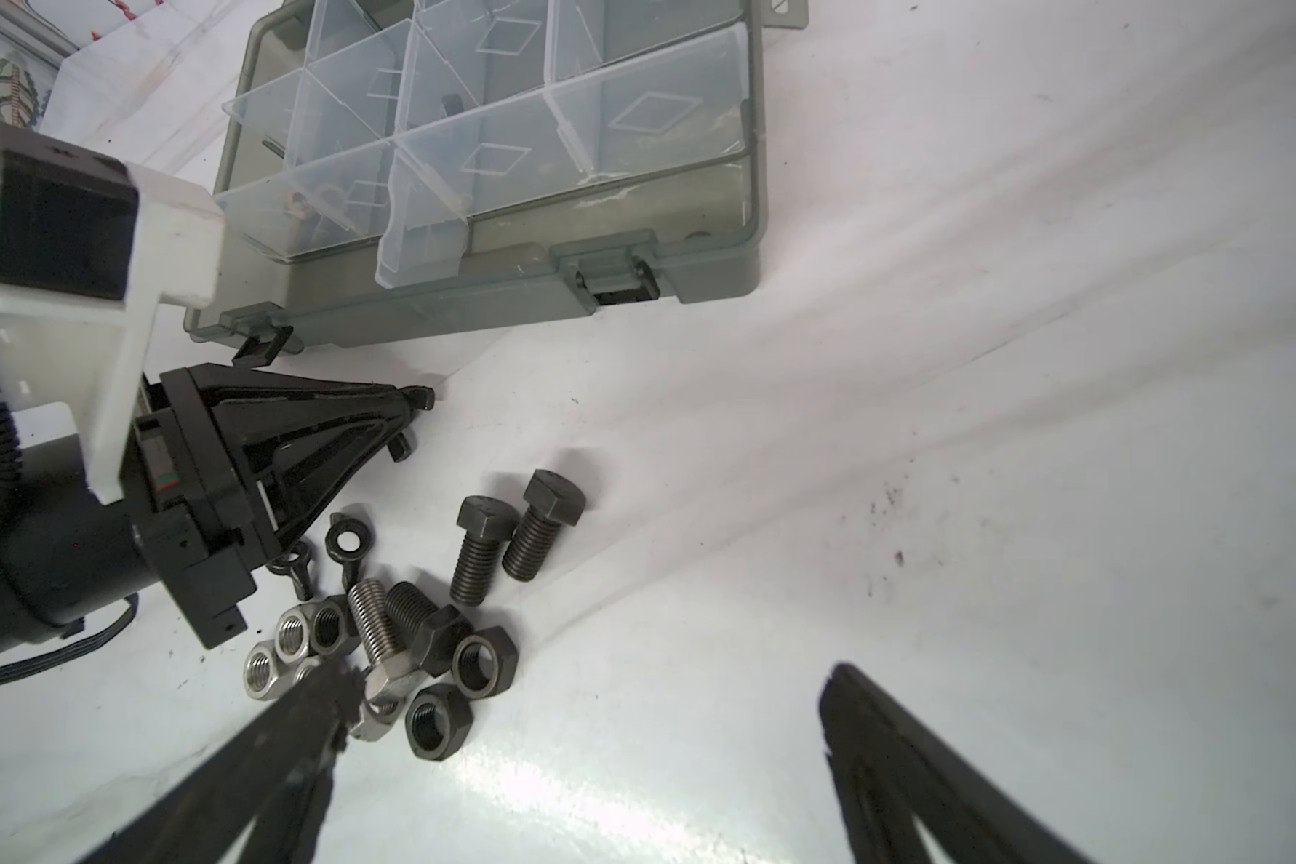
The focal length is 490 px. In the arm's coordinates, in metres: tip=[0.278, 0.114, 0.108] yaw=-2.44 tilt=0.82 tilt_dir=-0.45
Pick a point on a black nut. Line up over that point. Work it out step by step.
Black nut: at (489, 656)
Going straight down, the gripper lands at: (679, 626)
Error right in the image ~ -0.081 m
Error up in the image ~ -0.014 m
Image right, in the arm's axes = (cos(yaw), sin(yaw)) = (cos(-2.44), sin(-2.44)) = (-0.764, -0.645)
Image up, in the arm's axes = (-sin(yaw), cos(yaw)) = (0.645, -0.764)
Move = error right * image right + error up * image up = -0.081 * (-0.764, -0.645) + (-0.014) * (0.645, -0.764) = (0.053, 0.063) m
Target = tip + move = (0.278, 0.114) + (0.053, 0.063) = (0.331, 0.177) m
Distance to move = sqrt(0.053**2 + 0.063**2) = 0.082 m
Lined up before the move (within 0.02 m)? 0.082 >= 0.02, so no
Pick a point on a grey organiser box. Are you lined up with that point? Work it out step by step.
Grey organiser box: at (629, 210)
Going straight down, the gripper lands at: (679, 626)
Error right in the image ~ -0.013 m
Error up in the image ~ 0.166 m
Image right, in the arm's axes = (cos(yaw), sin(yaw)) = (cos(-2.44), sin(-2.44)) = (-0.764, -0.645)
Image up, in the arm's axes = (-sin(yaw), cos(yaw)) = (0.645, -0.764)
Move = error right * image right + error up * image up = -0.013 * (-0.764, -0.645) + 0.166 * (0.645, -0.764) = (0.117, -0.118) m
Target = tip + move = (0.278, 0.114) + (0.117, -0.118) = (0.395, -0.004) m
Distance to move = sqrt(0.117**2 + (-0.118)**2) = 0.166 m
Lined up (within 0.02 m)? 0.166 >= 0.02, so no
